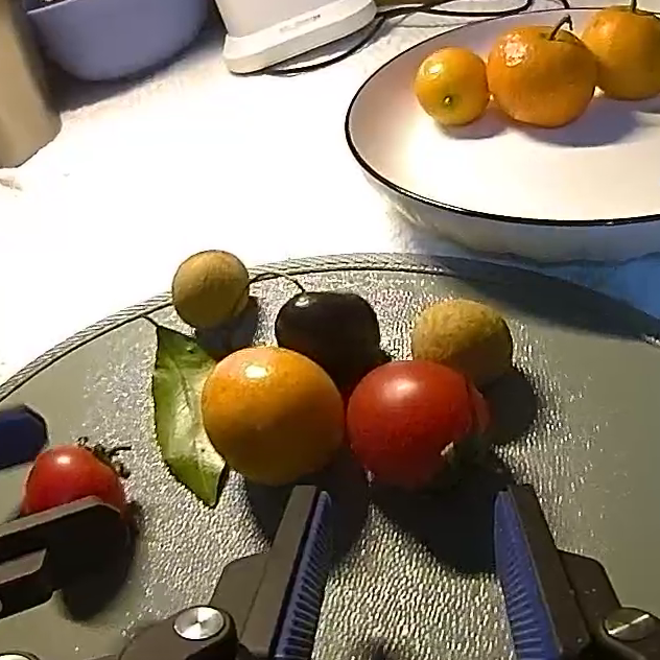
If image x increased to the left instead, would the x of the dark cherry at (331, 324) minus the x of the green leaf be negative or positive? Negative.
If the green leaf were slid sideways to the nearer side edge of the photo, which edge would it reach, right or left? Left.
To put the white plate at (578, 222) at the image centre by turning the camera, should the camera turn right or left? Right.
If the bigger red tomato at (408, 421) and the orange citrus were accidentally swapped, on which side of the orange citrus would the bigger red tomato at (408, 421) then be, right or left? Left.
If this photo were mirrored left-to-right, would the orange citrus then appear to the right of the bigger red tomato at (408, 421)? Yes.
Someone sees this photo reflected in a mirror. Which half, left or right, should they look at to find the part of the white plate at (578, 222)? Left.
